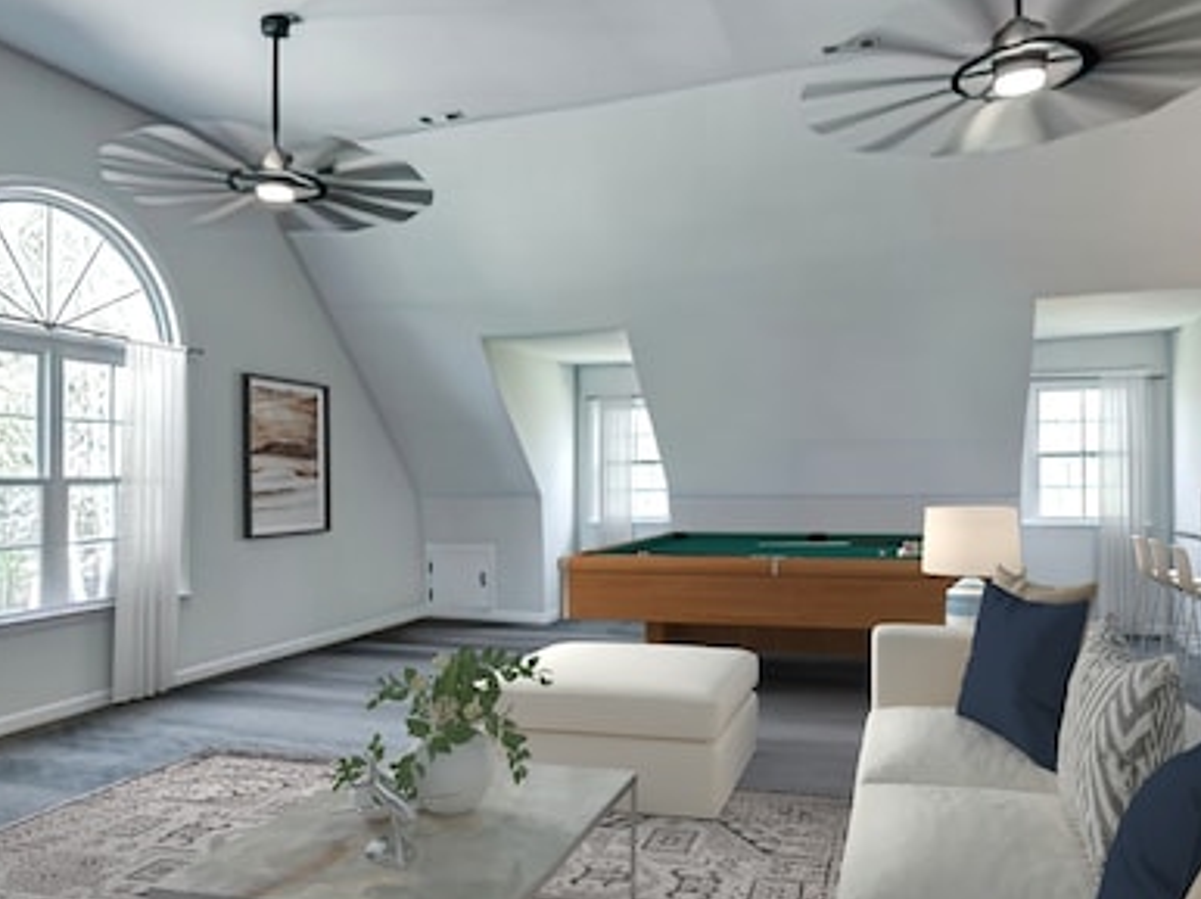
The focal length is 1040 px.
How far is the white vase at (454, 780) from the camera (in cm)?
236.3
